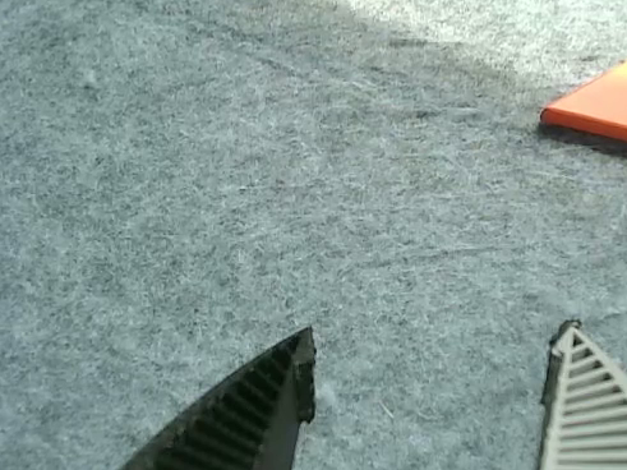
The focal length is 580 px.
pixel 217,349 camera range (centimeters): 17.5
pixel 74,302 distance from lens (centimeters): 18.2
range to pixel 393,452 (centimeters): 16.3
camera-to-pixel 244,96 distance (centimeters): 19.5
spatial distance pixel 74,302 to pixel 244,96 (centimeters): 8.5
